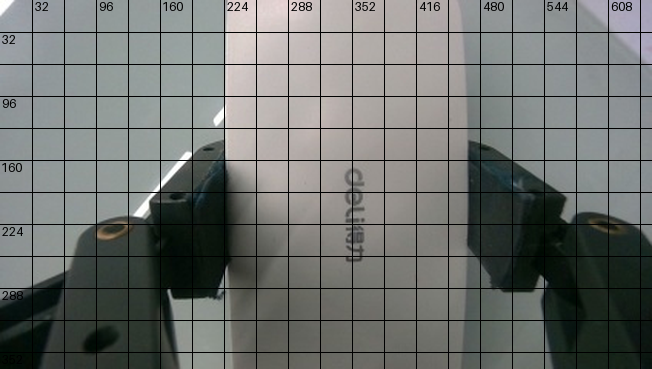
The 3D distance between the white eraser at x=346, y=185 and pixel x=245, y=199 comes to 2.6 centimeters.
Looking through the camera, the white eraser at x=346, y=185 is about 8.6 centimeters away.
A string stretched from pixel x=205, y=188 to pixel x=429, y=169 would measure 5.5 centimeters.
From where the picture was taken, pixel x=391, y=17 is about 8.5 centimeters away.
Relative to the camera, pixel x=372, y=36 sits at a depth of 8.5 centimeters.
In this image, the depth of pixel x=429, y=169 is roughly 8.7 centimeters.
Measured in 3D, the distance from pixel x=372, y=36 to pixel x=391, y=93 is 1.5 centimeters.
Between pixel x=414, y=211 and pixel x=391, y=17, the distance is 5.0 centimeters.
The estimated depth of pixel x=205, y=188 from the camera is 7.2 centimeters.
